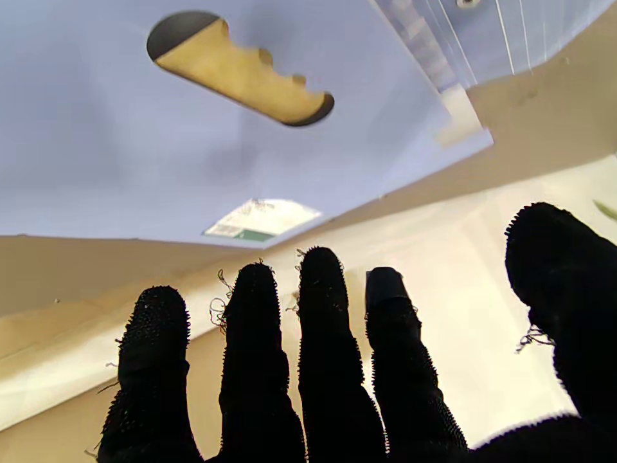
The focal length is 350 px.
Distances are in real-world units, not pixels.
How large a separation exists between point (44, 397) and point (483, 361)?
54.0cm

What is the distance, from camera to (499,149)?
42.3cm

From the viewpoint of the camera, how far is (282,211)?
301mm

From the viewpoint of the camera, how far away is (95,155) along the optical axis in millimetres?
172

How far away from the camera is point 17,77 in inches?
4.87

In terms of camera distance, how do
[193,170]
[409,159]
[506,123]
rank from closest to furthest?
[193,170], [409,159], [506,123]

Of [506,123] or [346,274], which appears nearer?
[506,123]

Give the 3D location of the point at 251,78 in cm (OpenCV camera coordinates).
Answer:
(-2.5, -6.9, 16.0)

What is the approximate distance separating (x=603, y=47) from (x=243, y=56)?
32.0cm

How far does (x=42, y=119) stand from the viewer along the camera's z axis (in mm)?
143

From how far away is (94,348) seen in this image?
443mm

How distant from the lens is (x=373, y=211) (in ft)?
1.55

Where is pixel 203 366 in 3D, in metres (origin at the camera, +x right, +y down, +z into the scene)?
(-0.126, 0.164, 0.438)

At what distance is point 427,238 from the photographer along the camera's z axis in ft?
1.75

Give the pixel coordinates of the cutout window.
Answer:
(239, 68)

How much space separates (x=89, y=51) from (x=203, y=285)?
37.0 centimetres

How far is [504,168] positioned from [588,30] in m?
0.28

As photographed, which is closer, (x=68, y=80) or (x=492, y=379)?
(x=68, y=80)
